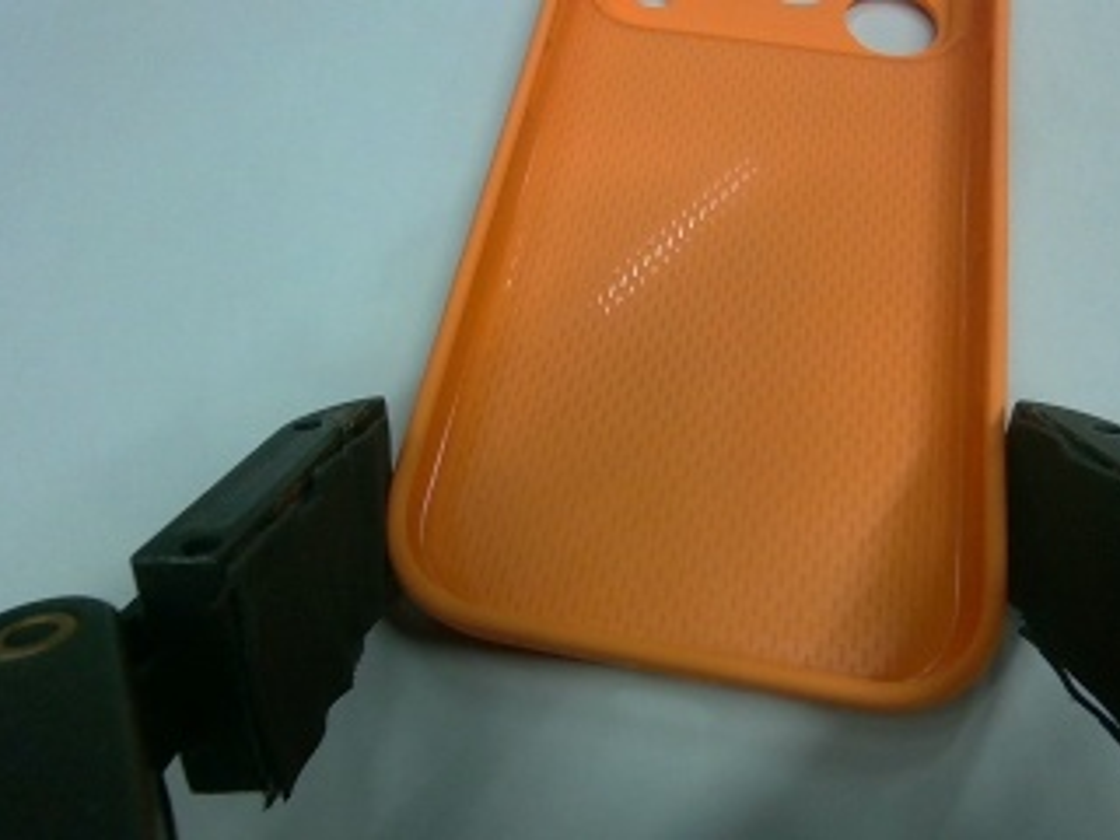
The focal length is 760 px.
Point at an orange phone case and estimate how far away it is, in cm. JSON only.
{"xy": [698, 495], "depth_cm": 9.4}
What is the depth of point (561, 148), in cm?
11.5
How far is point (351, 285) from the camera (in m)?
0.118
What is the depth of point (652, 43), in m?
0.125
